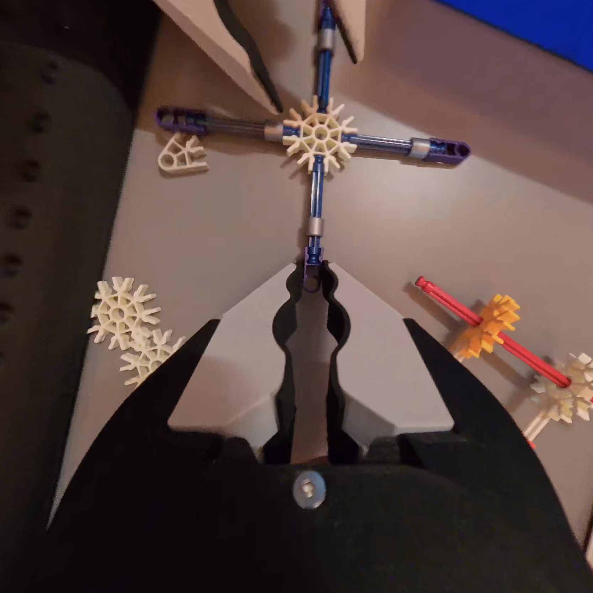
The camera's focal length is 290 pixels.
The estimated depth of the spot at (x=394, y=63) from the camera is 148 mm.
The distance between the lens and the spot at (x=550, y=68) is 146 mm.
The spot at (x=568, y=208) is at a depth of 153 mm.
